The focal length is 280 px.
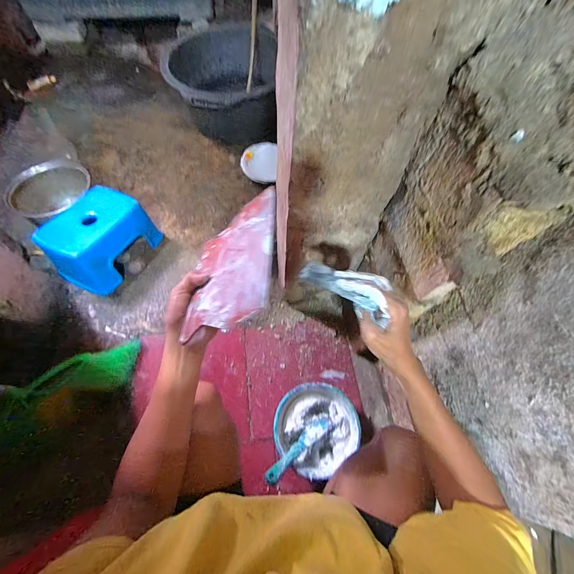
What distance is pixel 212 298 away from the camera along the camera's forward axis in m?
0.332

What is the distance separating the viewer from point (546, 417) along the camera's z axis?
304 millimetres

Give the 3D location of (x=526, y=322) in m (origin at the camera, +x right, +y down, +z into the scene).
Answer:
(0.268, 0.040, 0.315)

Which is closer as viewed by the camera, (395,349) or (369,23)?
(369,23)

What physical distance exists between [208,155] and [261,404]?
1.032 meters

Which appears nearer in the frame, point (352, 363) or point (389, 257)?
point (389, 257)

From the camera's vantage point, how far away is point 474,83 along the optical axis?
277 millimetres

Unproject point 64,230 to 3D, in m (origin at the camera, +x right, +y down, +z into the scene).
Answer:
(-0.646, -0.166, 0.818)

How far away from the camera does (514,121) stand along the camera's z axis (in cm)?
26.0

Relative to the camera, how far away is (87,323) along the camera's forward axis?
0.819 m

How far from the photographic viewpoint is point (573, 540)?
28.6cm

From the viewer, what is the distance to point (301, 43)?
0.259 meters

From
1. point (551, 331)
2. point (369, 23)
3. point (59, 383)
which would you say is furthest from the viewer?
point (59, 383)

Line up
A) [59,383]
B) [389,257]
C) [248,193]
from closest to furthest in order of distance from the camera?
[389,257] < [59,383] < [248,193]

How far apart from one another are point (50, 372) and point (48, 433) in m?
0.130

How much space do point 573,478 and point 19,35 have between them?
2.435m

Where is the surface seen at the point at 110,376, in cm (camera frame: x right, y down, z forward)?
(-45.7, 23.2, 72.9)

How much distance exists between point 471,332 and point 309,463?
49.4 centimetres

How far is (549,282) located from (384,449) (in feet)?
1.049

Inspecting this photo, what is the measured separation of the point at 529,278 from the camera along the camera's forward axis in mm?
306

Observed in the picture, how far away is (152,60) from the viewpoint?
1.606m

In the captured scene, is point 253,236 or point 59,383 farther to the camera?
point 59,383

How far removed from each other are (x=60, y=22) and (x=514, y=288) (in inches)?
87.83
